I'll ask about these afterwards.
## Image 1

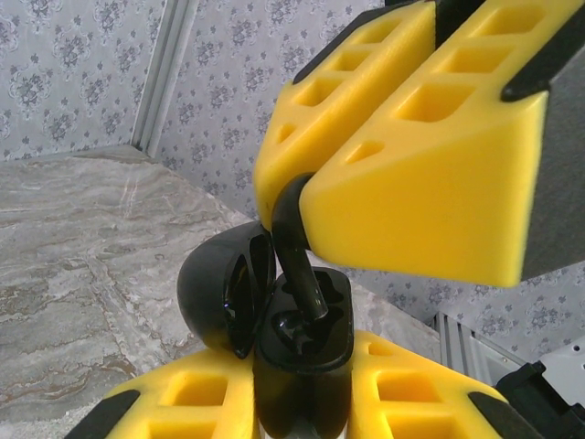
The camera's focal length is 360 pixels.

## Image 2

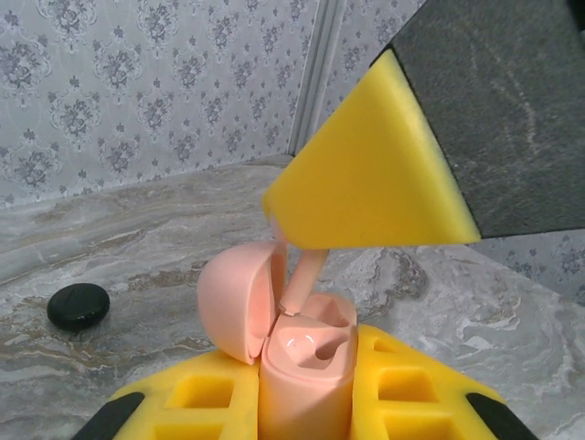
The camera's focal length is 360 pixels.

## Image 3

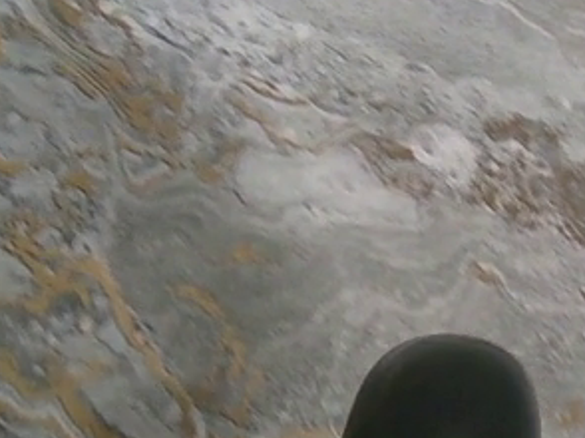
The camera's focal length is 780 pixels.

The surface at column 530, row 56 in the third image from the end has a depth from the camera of 4.9 cm.
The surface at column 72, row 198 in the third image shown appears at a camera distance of 13.6 cm.
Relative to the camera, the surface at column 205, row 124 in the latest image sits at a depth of 14.9 cm.
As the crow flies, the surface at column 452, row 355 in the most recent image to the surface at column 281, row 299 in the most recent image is 7.5 cm.
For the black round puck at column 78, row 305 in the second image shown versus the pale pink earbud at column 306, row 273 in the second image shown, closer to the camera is the pale pink earbud.
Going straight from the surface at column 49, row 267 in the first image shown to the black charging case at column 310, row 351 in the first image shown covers 43.3 cm.
